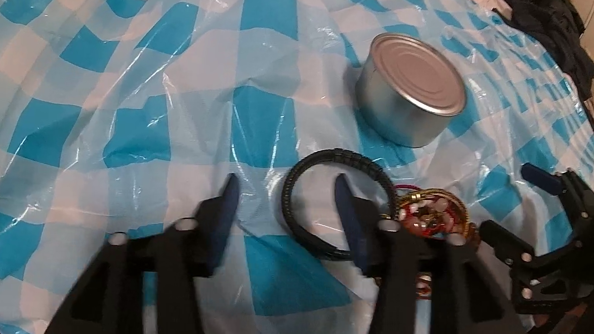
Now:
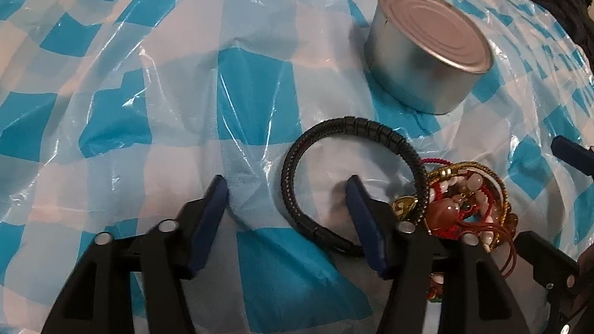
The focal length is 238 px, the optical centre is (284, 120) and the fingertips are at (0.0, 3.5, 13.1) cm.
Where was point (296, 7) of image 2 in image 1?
[299, 51]
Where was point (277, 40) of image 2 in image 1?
[283, 80]
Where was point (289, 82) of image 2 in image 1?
[290, 117]
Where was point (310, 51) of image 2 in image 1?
[309, 90]
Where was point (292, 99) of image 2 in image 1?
[292, 131]
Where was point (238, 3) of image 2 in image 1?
[251, 44]
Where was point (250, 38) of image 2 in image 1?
[261, 78]
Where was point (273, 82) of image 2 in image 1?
[277, 116]
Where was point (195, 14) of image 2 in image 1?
[213, 51]
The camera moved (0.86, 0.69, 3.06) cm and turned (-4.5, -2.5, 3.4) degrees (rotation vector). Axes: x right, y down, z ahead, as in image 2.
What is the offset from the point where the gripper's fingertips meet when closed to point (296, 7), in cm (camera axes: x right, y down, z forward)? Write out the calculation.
Same point in image 1: (299, 51)
Lens distortion: too large to triangulate
Depth by eye ≈ 16.4 cm
Right of the camera ≈ 0.9 cm
Down from the camera ≈ -8.4 cm
Offset = (right, down, depth) − fingertips = (0.9, -8.4, 16.4) − (0.0, 3.5, 13.1) = (0.9, -11.9, 3.3) cm
Between the fingers? no
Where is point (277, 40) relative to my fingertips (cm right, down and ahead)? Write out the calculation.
Same point in image 1: (283, 80)
Lens distortion: too large to triangulate
Depth by eye ≈ 15.3 cm
Right of the camera ≈ -0.5 cm
Down from the camera ≈ -5.3 cm
Offset = (right, down, depth) − fingertips = (-0.5, -5.3, 15.3) − (0.0, 3.5, 13.1) = (-0.5, -8.8, 2.2) cm
Between the fingers? no
